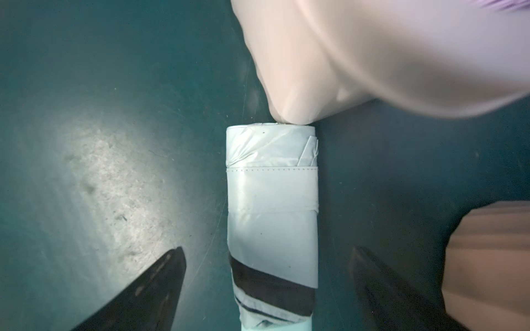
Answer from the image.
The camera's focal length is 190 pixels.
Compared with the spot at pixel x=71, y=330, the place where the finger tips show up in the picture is higher.
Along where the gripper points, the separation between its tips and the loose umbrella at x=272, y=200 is 44 mm.
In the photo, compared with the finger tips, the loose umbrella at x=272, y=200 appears higher.
